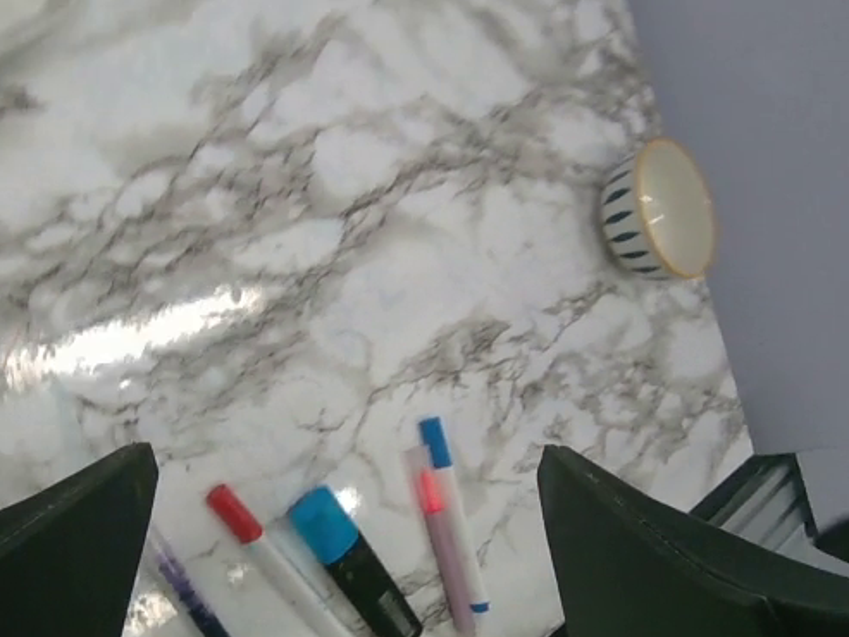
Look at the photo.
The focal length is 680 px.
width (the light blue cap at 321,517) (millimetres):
24
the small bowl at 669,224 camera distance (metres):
0.565
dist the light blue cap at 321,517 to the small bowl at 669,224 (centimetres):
40.5
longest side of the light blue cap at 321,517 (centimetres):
3.6
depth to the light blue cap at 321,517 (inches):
13.5
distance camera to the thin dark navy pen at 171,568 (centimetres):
30.1
